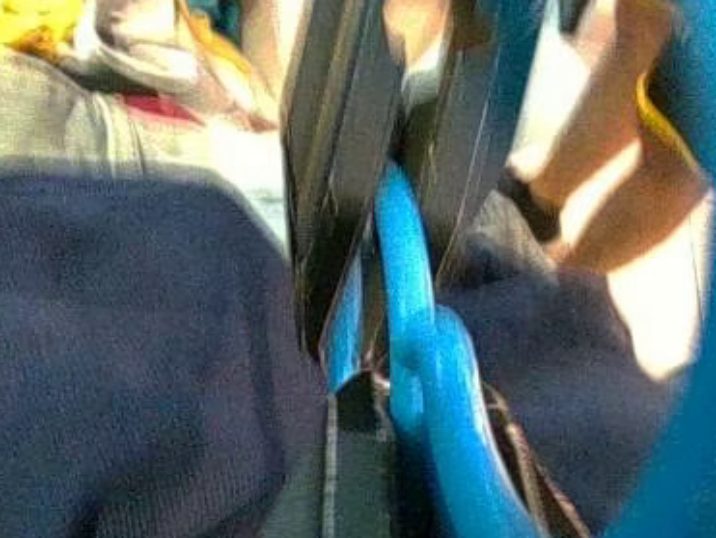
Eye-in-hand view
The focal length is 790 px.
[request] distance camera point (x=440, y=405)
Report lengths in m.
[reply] 0.077 m
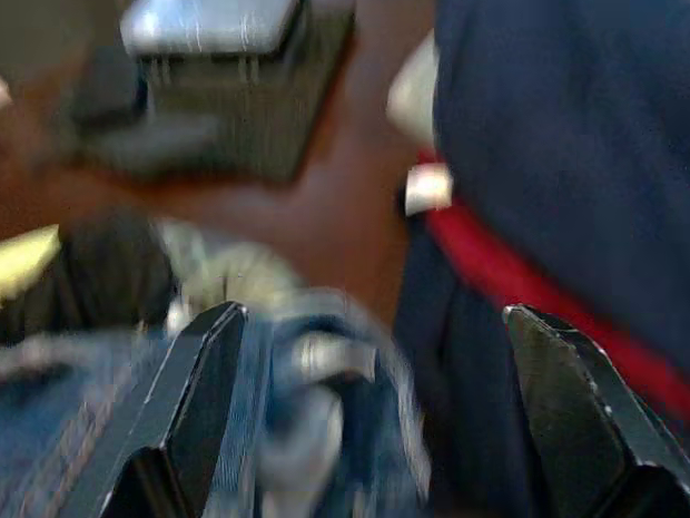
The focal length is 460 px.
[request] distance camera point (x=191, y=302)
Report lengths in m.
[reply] 0.238 m
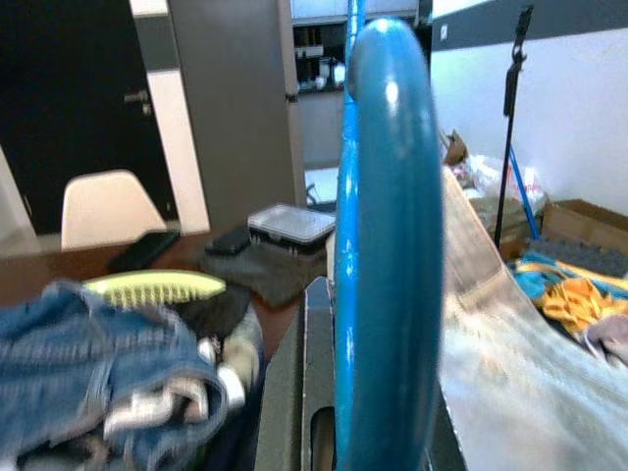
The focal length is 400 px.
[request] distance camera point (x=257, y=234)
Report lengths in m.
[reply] 0.743 m
